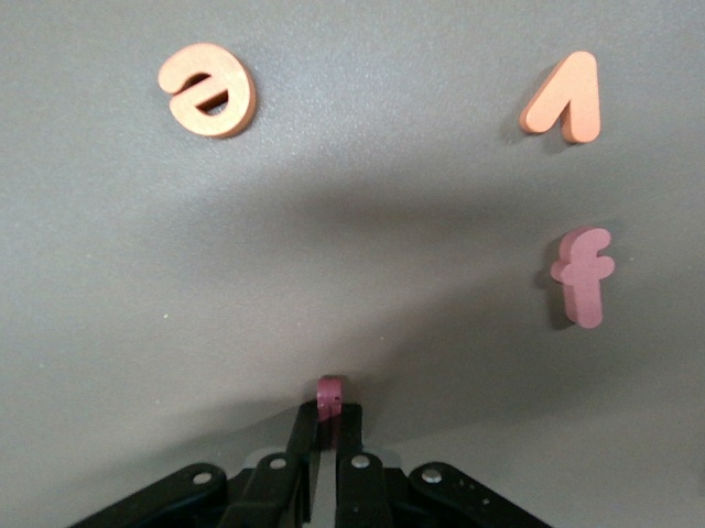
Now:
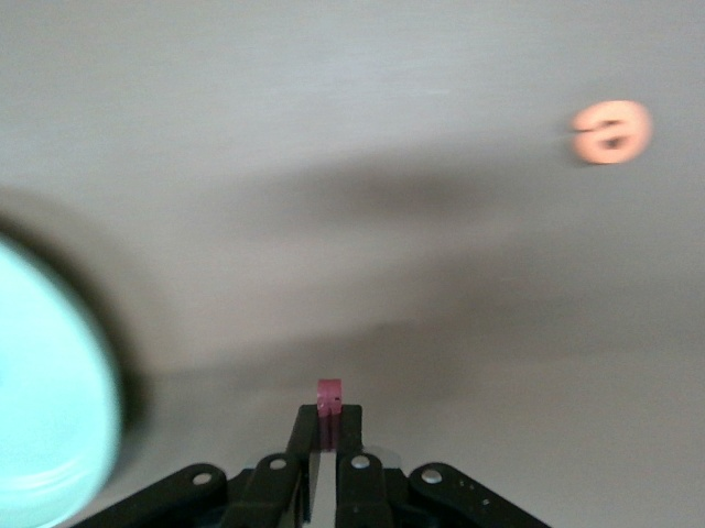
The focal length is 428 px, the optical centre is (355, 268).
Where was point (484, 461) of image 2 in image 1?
out of view
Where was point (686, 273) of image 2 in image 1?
[397, 270]
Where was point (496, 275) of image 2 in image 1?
[146, 316]
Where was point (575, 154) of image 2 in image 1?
[188, 135]
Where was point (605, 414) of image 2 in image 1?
hidden
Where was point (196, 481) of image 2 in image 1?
on the gripper
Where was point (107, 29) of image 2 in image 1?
out of view
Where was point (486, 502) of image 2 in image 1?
on the gripper
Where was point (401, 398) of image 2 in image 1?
[88, 502]
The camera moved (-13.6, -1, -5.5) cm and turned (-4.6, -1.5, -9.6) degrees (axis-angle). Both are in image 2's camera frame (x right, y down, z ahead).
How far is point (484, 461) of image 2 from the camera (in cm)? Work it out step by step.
Match in image 1: out of view, so can't triangulate
Depth by eye ≈ 23.7 cm
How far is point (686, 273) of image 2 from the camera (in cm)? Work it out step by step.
Match in image 1: (397, 270)
Lens distortion: small
Without the rotation = (397, 270) rotated by (4.6, 1.5, 9.6) degrees = (410, 244)
Shift in x = 410 - 686 = -276 px
Pixels from centre = 410 - 355 = 55 px
Depth = (focal length × move right - pixels from centre × move ahead) / shift = (428 × (-13.6) - 55 × (-5.5)) / (-276) = (-5820.8 - (-302.5)) / (-276) = -5518.3 / (-276) = 20.0 cm
